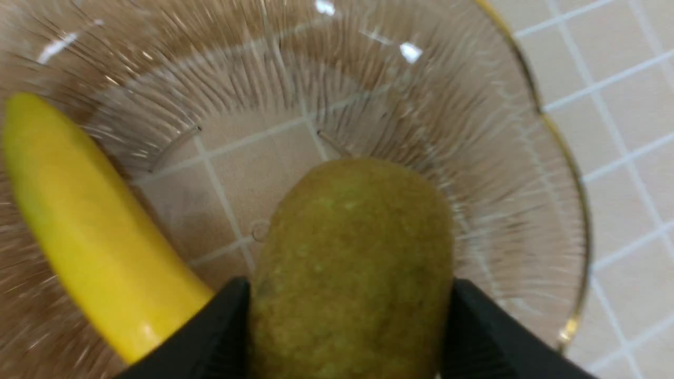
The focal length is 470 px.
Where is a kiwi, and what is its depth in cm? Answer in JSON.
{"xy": [352, 280], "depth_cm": 9.1}
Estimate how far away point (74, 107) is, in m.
0.181
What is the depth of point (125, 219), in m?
0.160
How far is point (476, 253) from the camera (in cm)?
19.9
